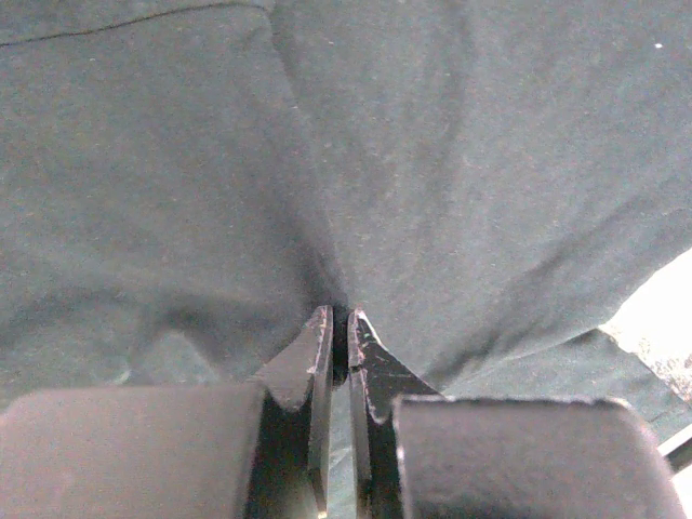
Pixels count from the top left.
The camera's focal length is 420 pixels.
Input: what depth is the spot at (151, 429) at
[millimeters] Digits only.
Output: 36
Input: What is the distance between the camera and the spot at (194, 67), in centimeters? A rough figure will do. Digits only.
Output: 16
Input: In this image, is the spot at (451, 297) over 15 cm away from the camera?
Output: Yes
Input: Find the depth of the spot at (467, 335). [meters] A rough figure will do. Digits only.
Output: 0.22
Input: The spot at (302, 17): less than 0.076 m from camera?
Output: No
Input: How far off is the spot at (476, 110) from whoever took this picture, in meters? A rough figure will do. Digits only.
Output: 0.18
